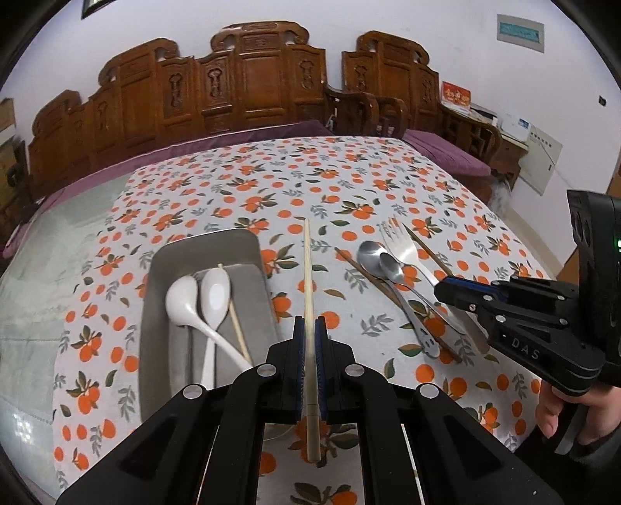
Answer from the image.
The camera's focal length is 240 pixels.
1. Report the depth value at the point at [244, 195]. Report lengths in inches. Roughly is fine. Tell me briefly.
The point at [244, 195] has a depth from the camera of 16 in.
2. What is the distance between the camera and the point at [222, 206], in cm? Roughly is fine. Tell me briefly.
The depth of the point at [222, 206] is 37 cm.
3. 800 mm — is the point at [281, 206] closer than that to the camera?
Yes.
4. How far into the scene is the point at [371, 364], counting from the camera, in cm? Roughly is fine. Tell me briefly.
The camera is separated from the point at [371, 364] by 21 cm.
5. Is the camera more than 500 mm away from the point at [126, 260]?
No.
